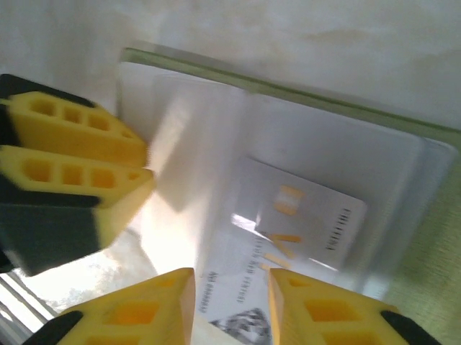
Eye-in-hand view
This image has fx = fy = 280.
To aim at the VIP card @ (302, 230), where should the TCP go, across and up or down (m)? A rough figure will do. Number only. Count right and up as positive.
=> 0.03, 0.00
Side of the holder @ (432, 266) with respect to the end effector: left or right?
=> right
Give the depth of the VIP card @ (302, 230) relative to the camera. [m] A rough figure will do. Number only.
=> 0.12
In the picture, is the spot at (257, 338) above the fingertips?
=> no
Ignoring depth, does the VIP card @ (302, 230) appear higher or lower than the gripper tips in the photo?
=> higher
